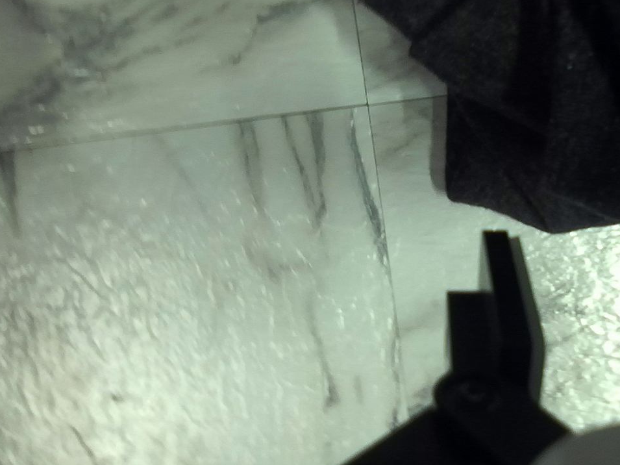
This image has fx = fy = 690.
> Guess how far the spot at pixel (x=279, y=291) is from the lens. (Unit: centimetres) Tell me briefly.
The depth of the spot at pixel (x=279, y=291) is 27.1cm.
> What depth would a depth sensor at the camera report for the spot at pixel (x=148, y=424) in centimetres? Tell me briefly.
From the lens, the spot at pixel (x=148, y=424) is about 28.0cm away.
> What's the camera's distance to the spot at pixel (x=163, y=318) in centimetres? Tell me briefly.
The range from the camera to the spot at pixel (x=163, y=318) is 27.4cm.
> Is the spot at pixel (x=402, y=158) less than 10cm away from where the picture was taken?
No
